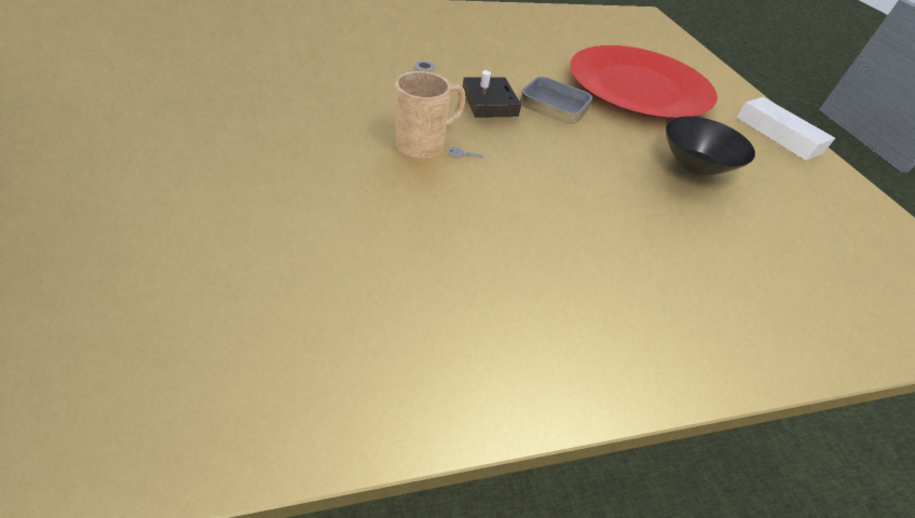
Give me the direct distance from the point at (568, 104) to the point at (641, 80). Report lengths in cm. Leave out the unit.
19.3
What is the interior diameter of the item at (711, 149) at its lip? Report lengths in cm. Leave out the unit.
12.3
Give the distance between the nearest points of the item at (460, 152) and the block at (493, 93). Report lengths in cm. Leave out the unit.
9.2
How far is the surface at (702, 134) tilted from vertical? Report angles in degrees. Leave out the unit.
41
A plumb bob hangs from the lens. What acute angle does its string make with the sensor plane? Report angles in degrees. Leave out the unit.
47
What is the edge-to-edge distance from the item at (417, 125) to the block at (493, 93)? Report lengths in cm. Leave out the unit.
5.0
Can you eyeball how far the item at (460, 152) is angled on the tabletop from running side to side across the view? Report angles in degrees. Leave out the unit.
5
